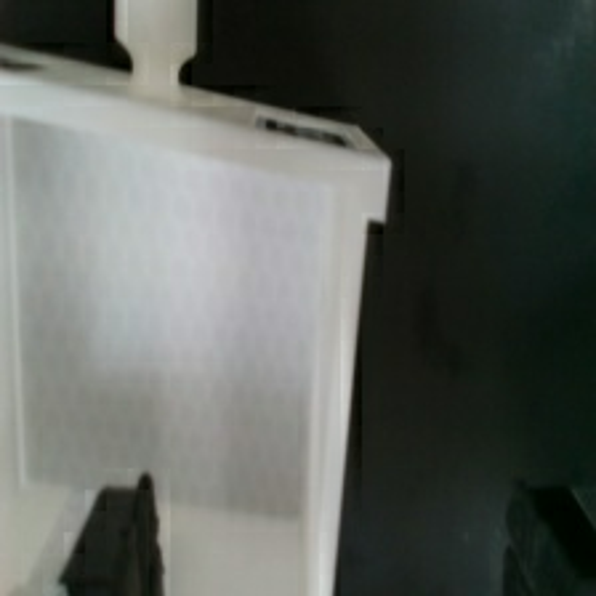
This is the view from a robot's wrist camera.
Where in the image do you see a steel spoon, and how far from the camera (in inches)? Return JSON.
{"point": null, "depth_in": null}
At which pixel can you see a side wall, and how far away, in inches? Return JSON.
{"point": [355, 320], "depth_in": 3.7}
